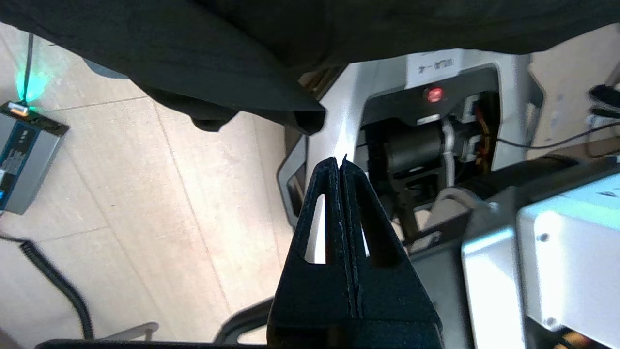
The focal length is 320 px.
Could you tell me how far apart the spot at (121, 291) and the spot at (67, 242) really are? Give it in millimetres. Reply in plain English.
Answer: About 207 mm, straight-line.
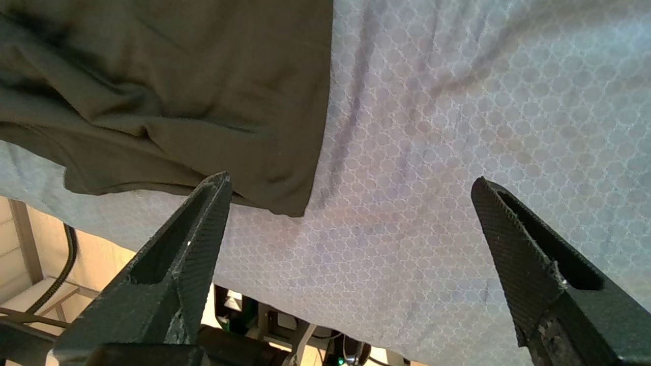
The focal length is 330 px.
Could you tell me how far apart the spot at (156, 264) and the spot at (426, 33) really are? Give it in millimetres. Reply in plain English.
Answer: About 139 mm, straight-line.
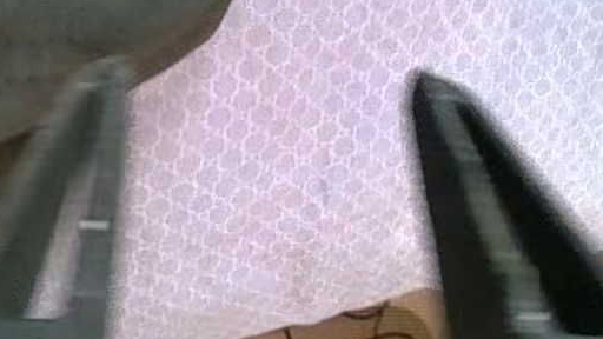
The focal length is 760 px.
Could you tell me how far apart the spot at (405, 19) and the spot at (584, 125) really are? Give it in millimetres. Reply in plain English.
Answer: About 103 mm, straight-line.
